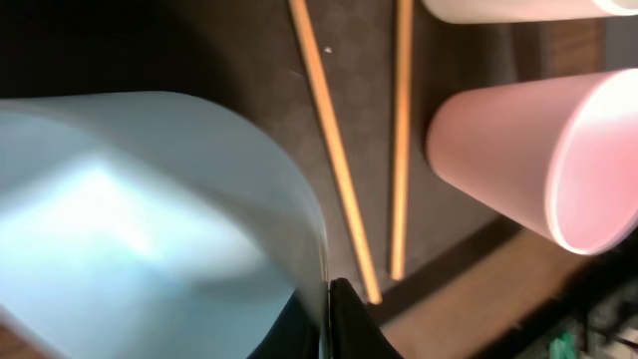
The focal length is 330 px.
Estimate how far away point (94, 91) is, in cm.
12.7
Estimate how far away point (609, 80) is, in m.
0.11
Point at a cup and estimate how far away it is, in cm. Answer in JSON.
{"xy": [532, 141], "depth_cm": 12.2}
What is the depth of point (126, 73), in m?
0.13
